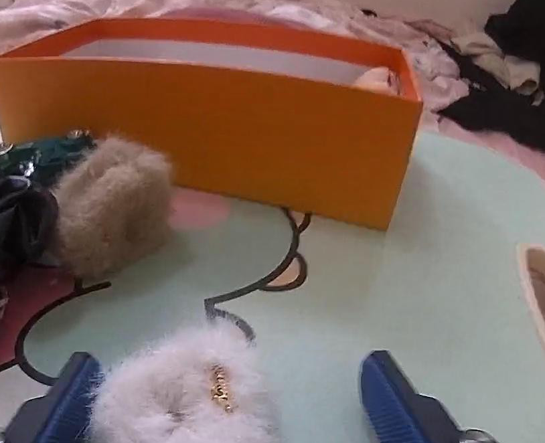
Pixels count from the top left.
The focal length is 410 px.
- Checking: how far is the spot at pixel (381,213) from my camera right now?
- approx. 0.200 metres
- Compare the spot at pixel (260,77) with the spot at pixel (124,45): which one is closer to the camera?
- the spot at pixel (260,77)
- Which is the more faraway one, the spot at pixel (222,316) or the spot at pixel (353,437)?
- the spot at pixel (222,316)
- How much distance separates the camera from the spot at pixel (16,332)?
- approx. 0.125 metres
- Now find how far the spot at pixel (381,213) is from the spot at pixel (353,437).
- approx. 0.114 metres
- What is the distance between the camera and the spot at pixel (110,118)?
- approx. 0.188 metres
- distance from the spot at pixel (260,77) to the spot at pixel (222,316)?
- approx. 0.100 metres
